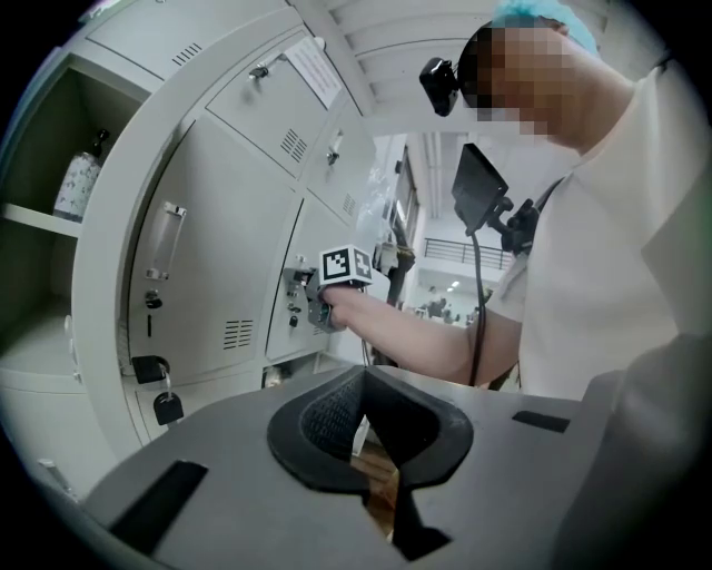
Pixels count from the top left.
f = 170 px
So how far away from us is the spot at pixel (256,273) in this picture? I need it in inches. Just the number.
12.8
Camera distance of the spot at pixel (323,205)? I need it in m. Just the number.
0.471
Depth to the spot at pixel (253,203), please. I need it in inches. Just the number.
10.9
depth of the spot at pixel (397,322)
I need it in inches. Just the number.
10.3
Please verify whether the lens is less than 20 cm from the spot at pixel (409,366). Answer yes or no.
No.
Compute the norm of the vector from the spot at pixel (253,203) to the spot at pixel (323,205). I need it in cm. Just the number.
23.1
